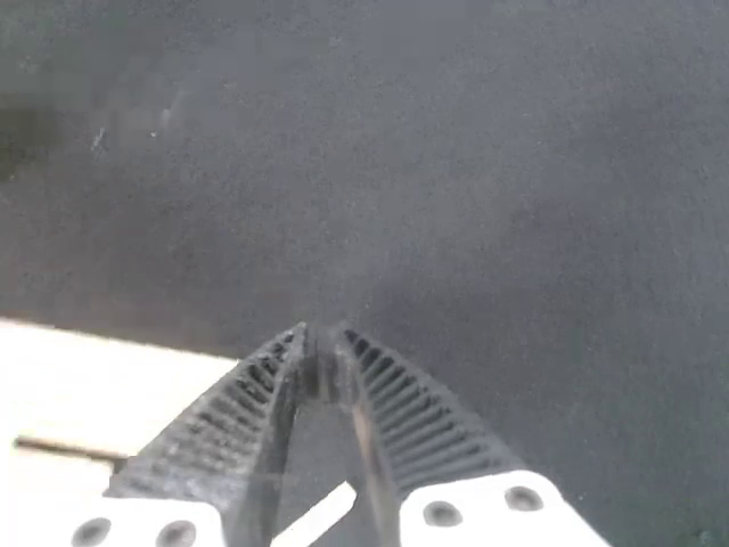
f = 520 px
What is the distance between the camera and the spot at (x=370, y=384)?
A: 10.7cm
B: 30.4cm
C: 18.0cm
D: 6.3cm
A
What is the distance between the camera and the spot at (x=502, y=190)?
A: 9.4cm
B: 5.2cm
C: 17.1cm
D: 2.8cm
C
What is the distance between the camera and the spot at (x=492, y=506)?
A: 7.4cm
B: 13.8cm
A
What is the distance between the camera and the spot at (x=365, y=88)?
A: 17.8cm
B: 12.1cm
C: 26.1cm
D: 8.2cm
A
What is the distance between the camera and the spot at (x=714, y=357)?
A: 37.0cm
B: 10.6cm
C: 24.4cm
D: 16.1cm
D
What is the distance between the camera and the spot at (x=428, y=73)?
A: 9.7cm
B: 2.8cm
C: 17.9cm
D: 5.2cm
C
Q: distance between the spot at (x=502, y=190) and the spot at (x=365, y=88)?
A: 11.7cm
B: 5.9cm
B
